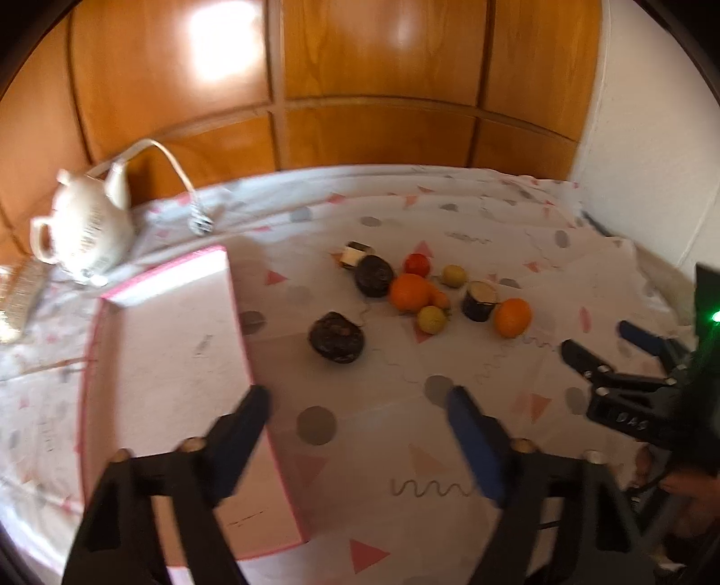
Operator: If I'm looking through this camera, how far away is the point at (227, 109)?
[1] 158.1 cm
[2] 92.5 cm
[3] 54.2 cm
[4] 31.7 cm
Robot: [4]
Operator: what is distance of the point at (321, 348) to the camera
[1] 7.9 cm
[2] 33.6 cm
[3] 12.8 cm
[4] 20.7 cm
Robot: [4]
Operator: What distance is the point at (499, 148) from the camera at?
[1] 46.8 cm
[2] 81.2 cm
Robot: [1]
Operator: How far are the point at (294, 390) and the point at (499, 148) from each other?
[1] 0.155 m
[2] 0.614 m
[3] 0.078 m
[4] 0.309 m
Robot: [2]
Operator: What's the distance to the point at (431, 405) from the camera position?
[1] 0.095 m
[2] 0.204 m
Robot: [2]
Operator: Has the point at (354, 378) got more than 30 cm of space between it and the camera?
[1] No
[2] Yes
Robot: [1]
